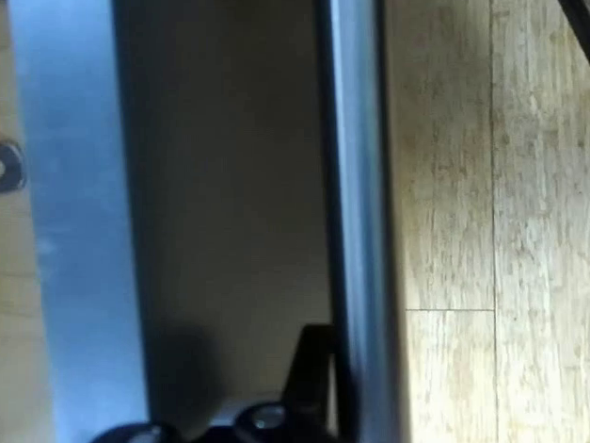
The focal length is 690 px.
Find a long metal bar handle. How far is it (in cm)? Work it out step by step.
Pixel: (372, 386)
Edges: (327, 205), (391, 201)
Apparent size = sqrt((391 - 327)^2 + (205 - 201)^2) = 64 px
Real size: about 1.3 cm
Distance from the camera = focal length * real size / apparent size = 690 * 1.3 / 64 = 14.0 cm
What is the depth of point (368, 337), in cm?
13.6
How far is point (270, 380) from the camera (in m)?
0.174
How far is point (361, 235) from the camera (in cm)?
13.5
